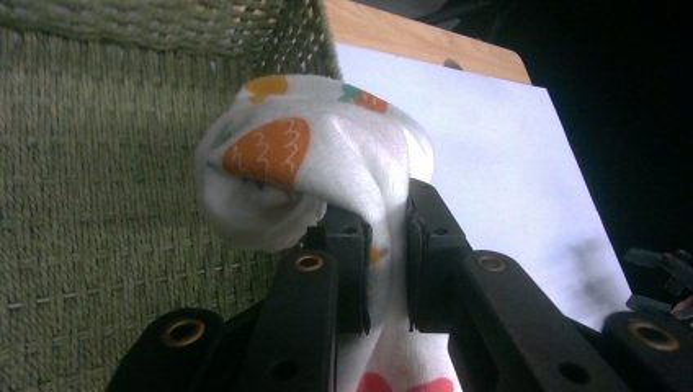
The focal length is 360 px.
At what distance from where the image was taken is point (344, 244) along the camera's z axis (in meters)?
0.080

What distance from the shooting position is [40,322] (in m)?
0.206

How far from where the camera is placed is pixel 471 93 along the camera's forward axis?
0.537 m

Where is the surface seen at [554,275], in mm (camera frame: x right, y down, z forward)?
(299, 113, 506)

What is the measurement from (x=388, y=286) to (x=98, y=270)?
0.720 feet

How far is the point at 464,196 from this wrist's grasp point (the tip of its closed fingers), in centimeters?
36.8

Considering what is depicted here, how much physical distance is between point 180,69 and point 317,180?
0.869ft

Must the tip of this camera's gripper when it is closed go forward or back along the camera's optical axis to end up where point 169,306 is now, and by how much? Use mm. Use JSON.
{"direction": "forward", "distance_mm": 129}

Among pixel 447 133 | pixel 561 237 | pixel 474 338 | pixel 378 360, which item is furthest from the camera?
pixel 561 237

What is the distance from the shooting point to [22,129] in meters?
0.229

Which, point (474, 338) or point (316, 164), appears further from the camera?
point (316, 164)

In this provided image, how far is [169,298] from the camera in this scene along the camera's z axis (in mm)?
244

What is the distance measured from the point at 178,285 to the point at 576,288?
54.2cm

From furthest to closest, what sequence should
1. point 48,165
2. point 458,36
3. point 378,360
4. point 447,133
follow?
point 458,36, point 447,133, point 48,165, point 378,360

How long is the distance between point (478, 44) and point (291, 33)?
1.581 ft

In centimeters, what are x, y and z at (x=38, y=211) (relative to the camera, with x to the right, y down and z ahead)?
(-19.3, 1.0, 22.1)

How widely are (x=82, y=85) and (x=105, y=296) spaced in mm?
152

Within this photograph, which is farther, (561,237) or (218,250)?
(561,237)

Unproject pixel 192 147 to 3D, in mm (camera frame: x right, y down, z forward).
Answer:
(-124, -39, 283)

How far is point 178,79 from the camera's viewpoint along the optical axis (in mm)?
295

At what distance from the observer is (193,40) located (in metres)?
0.291

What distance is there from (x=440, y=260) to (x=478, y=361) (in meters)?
0.021

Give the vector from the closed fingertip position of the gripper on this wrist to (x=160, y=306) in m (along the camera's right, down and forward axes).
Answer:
(-0.136, 0.067, 0.126)

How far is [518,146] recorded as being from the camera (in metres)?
0.565

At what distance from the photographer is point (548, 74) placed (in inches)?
37.75

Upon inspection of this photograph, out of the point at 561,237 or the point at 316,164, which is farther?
the point at 561,237

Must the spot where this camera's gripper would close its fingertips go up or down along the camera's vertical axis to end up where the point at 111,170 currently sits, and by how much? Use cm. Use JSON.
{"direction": "up", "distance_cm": 2.6}
